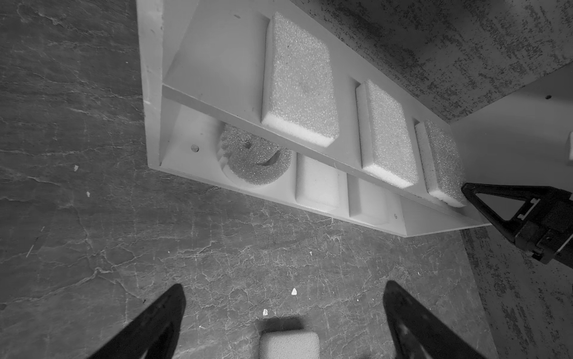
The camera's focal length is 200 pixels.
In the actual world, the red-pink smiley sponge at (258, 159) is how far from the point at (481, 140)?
420 millimetres

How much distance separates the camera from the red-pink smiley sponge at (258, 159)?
269 millimetres

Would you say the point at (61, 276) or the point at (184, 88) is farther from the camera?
the point at (61, 276)

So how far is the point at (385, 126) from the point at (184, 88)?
209 millimetres

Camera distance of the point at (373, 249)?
396 millimetres

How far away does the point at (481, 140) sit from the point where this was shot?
376 millimetres

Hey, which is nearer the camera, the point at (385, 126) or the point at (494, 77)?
the point at (385, 126)

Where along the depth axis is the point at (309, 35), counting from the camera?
214 millimetres

